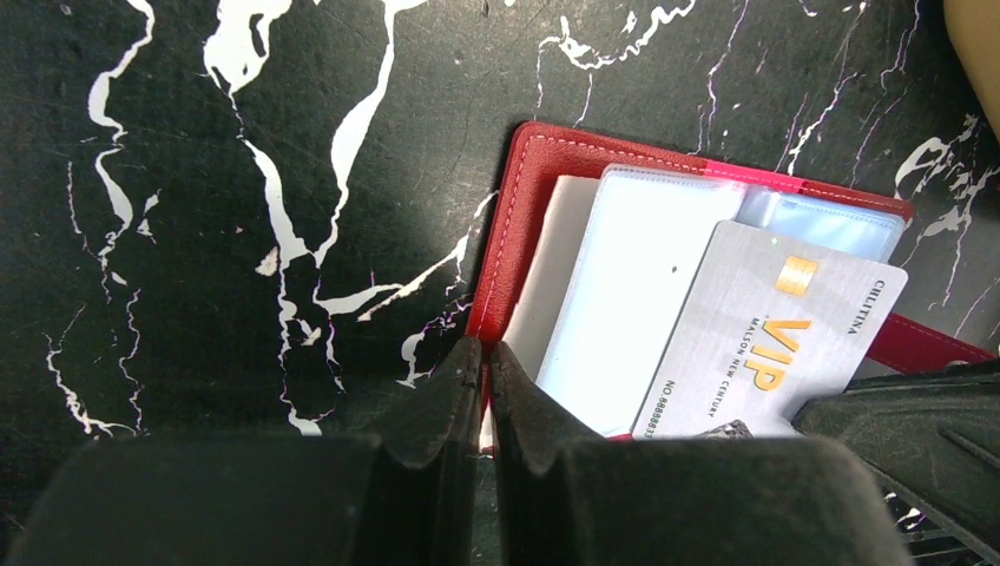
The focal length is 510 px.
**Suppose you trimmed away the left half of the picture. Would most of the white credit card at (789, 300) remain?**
yes

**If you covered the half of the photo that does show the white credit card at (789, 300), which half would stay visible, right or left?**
left

